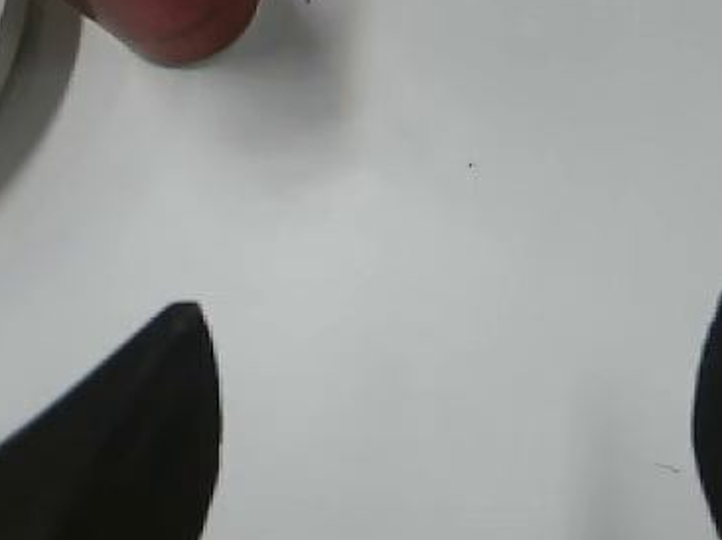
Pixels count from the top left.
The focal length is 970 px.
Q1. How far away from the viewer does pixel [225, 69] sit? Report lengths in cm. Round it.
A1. ~34 centimetres

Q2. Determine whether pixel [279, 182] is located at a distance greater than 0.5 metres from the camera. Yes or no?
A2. no

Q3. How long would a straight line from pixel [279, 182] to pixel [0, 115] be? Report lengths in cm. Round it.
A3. ~10 centimetres

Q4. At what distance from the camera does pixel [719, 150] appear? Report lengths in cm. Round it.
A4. ~30 centimetres

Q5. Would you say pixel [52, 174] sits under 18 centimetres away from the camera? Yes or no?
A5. no

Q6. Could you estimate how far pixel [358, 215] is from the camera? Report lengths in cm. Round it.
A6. ~32 centimetres

